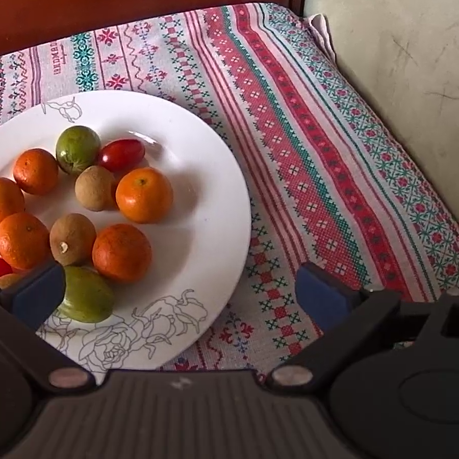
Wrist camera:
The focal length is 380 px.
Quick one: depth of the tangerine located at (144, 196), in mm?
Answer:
207
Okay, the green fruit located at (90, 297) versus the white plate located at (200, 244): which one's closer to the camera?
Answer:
green fruit
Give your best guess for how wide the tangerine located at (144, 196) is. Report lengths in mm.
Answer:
32
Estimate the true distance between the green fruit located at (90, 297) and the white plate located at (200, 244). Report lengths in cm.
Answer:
6.8
